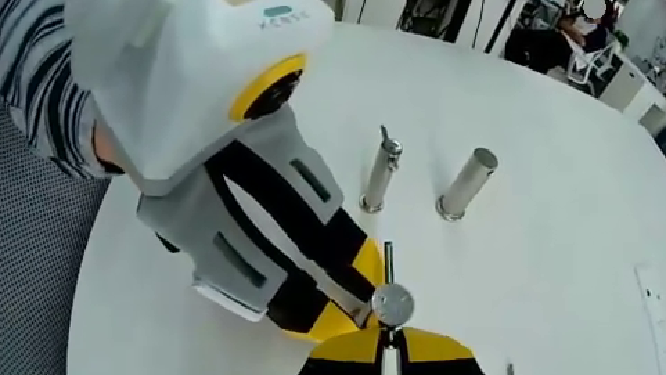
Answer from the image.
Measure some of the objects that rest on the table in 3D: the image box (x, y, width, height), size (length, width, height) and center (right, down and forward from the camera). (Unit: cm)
- silver metal cylinder: [359, 126, 44, 87], [2.0, 1.3, 6.3], [3.1, -0.5, 19.8] cm
- silver metal cylinder: [436, 148, 62, 73], [2.0, 1.9, 6.4], [9.7, 0.1, 20.2] cm

